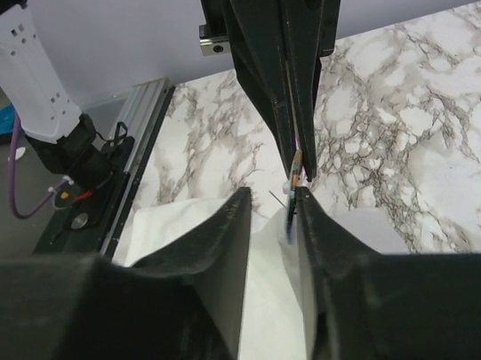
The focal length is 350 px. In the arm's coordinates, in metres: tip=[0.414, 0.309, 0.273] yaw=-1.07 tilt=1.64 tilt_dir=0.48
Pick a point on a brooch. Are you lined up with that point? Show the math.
Brooch: pixel (294, 175)
Spot straight below the gripper: (355, 351)
Error right in the image ≈ 0.007 m (measured parallel to the ground, though from here the point appears left of the landing spot)
Error up in the image ≈ 0.015 m
Image right, in the arm's axes = (cos(yaw), sin(yaw)) = (cos(-1.07), sin(-1.07)) = (0.480, -0.877)
Image up, in the arm's axes = (-sin(yaw), cos(yaw)) = (0.877, 0.480)
Move = error right × image right + error up × image up = 0.007 × (0.480, -0.877) + 0.015 × (0.877, 0.480) = (0.017, 0.001) m
Goal = tip + move = (0.414, 0.309) + (0.017, 0.001) = (0.431, 0.310) m
Length of the move = √(0.017² + 0.001²) = 0.017 m
Lined up (within 0.02 m)? 0.017 < 0.02, so yes
